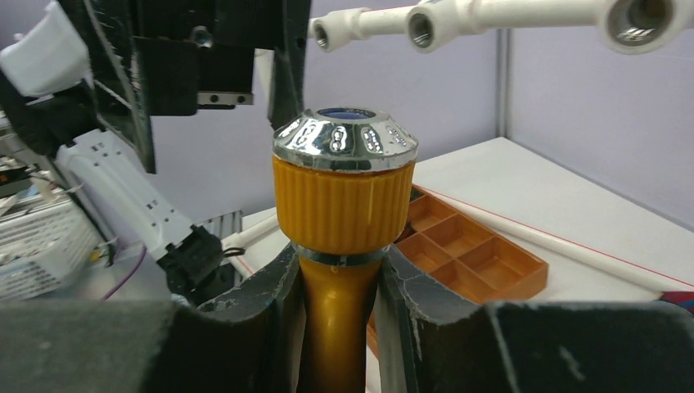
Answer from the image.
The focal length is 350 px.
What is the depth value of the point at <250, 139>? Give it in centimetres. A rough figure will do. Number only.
80
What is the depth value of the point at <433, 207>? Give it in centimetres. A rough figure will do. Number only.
68
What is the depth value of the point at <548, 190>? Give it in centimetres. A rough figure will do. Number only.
69
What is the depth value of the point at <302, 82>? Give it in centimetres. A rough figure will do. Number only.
23
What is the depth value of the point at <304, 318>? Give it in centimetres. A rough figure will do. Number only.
10
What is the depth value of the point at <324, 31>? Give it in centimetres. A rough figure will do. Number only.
40
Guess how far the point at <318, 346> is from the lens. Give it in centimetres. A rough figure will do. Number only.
10
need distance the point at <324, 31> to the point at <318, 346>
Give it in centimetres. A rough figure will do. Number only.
38
